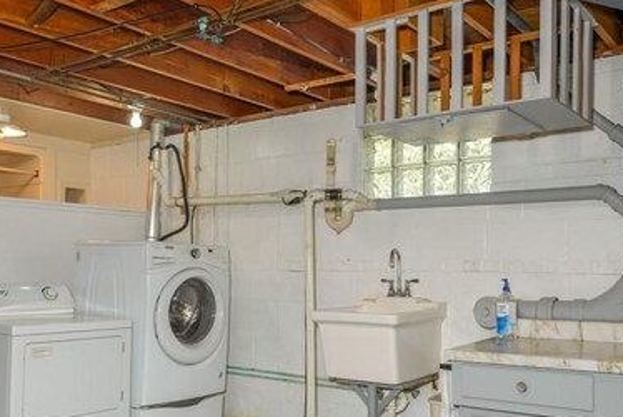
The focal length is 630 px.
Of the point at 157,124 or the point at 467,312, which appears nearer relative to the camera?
the point at 467,312

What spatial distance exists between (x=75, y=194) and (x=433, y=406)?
3804mm

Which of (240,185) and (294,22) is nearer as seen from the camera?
(294,22)

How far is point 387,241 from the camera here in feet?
12.5

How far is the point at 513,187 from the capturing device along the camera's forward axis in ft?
11.0

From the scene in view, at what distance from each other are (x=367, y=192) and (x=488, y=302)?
42.6 inches

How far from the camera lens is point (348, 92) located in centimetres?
429

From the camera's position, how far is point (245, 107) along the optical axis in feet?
15.4

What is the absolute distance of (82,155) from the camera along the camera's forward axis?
5.49 metres

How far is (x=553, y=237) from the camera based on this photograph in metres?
3.21

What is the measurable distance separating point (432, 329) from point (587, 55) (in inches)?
60.5

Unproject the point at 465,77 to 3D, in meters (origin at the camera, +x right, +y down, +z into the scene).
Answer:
(0.84, -0.71, 3.50)

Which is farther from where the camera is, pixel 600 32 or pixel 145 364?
pixel 145 364

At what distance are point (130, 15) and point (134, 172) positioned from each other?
2341mm

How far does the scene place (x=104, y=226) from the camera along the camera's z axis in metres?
4.59

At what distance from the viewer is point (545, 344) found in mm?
2875

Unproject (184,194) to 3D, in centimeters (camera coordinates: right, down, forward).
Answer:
(-95, -10, 469)

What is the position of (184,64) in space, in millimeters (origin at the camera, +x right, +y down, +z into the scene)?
(-745, -835, 3763)

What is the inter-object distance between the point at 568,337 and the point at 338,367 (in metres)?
1.16

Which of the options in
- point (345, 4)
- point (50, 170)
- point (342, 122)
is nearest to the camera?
point (345, 4)

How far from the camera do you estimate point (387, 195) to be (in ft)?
12.7

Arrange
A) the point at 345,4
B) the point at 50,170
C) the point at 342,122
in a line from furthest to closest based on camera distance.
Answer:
the point at 50,170
the point at 342,122
the point at 345,4

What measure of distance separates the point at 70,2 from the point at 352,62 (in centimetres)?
148
